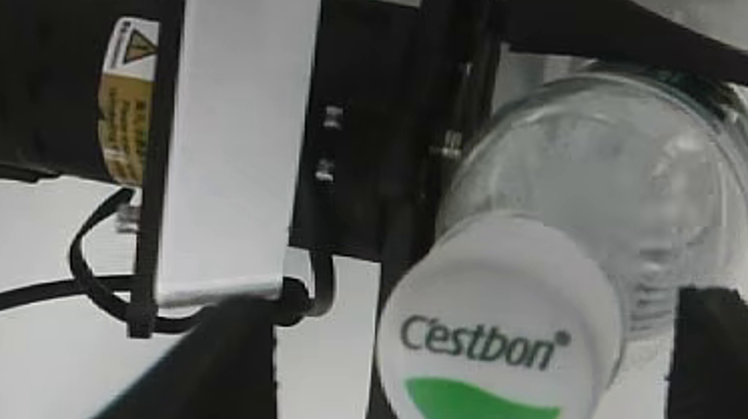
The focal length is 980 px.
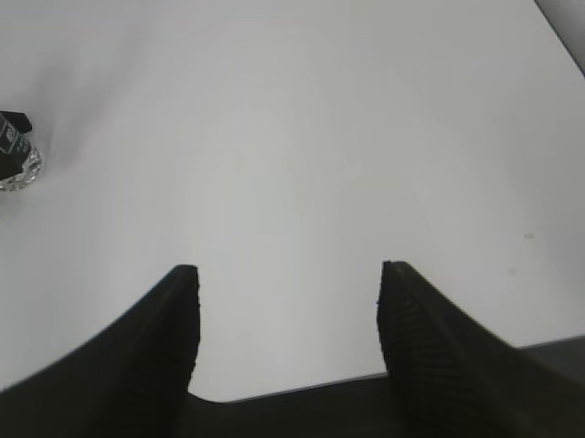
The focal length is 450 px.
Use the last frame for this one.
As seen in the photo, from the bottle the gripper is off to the right.
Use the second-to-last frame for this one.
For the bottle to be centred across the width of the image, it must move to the left.
